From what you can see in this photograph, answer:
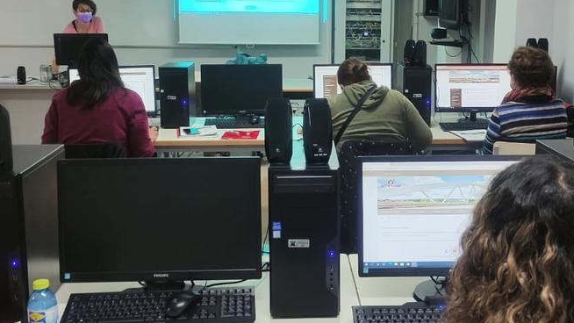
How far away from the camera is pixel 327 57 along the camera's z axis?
7.32m

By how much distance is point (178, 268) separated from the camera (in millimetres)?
1750

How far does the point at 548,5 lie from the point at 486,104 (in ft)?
2.71

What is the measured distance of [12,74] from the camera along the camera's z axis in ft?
23.6

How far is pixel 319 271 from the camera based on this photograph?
5.54ft

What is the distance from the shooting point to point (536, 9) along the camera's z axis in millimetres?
4576

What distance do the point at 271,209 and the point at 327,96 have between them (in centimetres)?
311

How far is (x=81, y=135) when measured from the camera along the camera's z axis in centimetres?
311

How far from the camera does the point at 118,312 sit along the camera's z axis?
66.1 inches

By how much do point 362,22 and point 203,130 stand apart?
3512 mm

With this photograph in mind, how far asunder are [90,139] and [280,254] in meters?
1.74

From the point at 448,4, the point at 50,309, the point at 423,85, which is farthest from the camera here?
the point at 448,4

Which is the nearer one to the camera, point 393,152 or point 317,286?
point 317,286

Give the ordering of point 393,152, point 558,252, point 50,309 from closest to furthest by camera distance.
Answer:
point 558,252, point 50,309, point 393,152

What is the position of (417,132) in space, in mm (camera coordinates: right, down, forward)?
(696, -157, 3521)

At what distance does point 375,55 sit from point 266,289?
5.87 meters

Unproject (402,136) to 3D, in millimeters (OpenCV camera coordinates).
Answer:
(609, -132, 3475)

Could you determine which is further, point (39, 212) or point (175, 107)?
point (175, 107)

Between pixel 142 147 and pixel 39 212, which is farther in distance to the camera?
pixel 142 147

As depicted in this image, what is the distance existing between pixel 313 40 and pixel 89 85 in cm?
432

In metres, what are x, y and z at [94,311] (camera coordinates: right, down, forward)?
(-0.49, 0.38, 1.69)

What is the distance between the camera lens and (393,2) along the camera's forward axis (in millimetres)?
7235

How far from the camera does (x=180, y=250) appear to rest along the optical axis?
1747 mm
